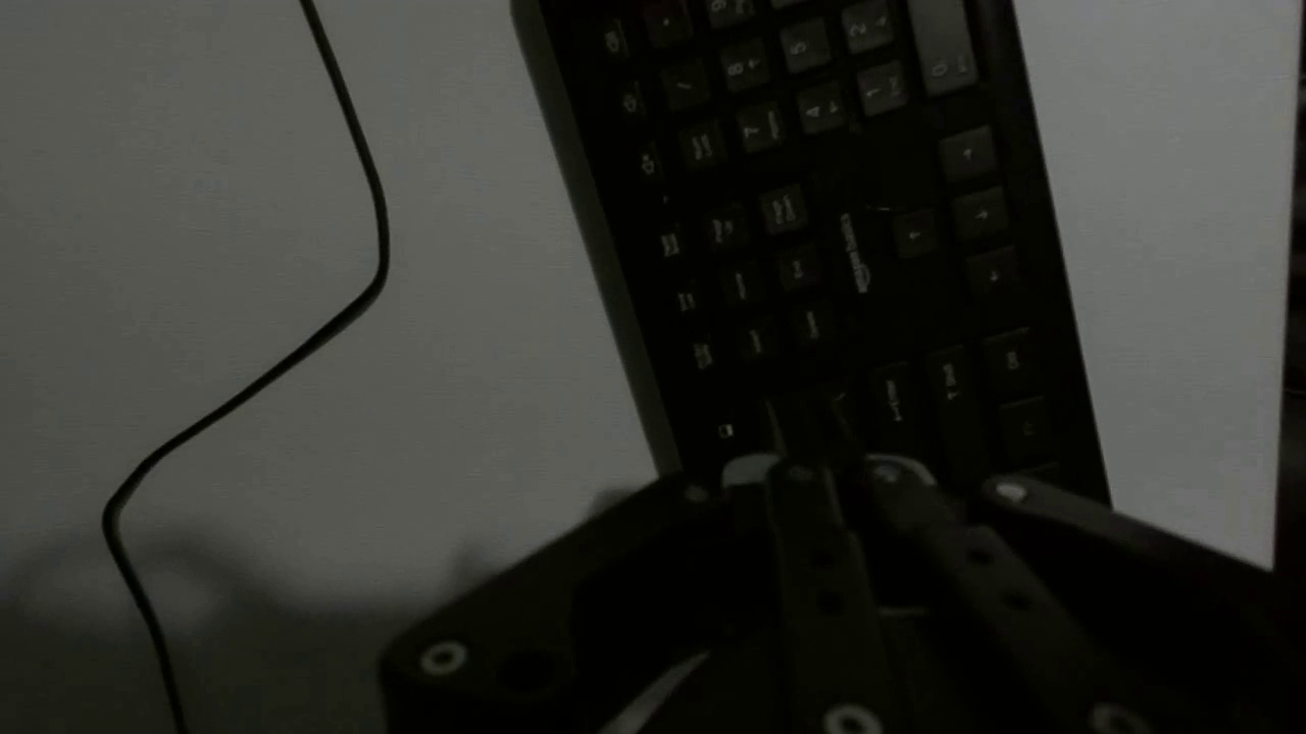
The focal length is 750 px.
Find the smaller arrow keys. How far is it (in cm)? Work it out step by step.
Location: (983, 214)
Opposite edges: (955, 221), (1006, 206)
Size in the image = sqrt((1006 - 955)^2 + (221 - 206)^2) = 53 px
Physical size: about 1.6 cm
Depth = focal length * physical size / size in the image = 750 * 1.6 / 53 = 22.6 cm
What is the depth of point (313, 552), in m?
0.32
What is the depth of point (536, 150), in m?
0.26
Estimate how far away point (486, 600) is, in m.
0.10
